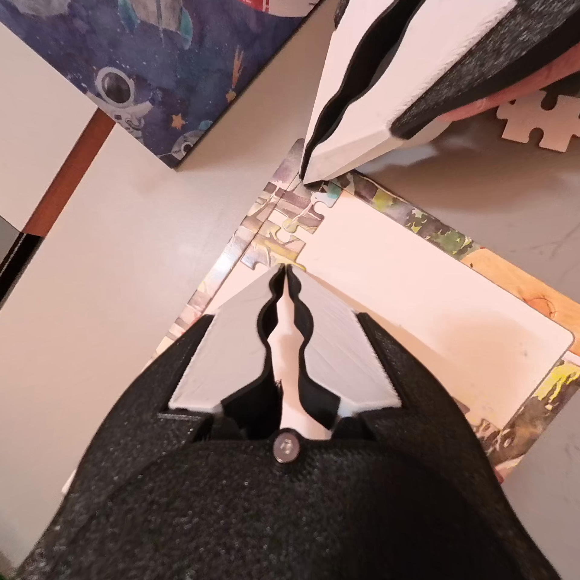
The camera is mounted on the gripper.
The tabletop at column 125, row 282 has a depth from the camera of 0.176 m.
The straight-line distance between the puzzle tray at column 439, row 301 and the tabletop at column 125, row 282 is 0.211 m.
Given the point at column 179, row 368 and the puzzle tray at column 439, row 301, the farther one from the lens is the puzzle tray at column 439, row 301.
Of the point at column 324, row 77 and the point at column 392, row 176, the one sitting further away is the point at column 392, row 176.
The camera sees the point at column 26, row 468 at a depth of 0.182 m.
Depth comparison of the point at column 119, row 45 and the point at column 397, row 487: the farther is the point at column 119, row 45.
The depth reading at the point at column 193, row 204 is 0.170 m.
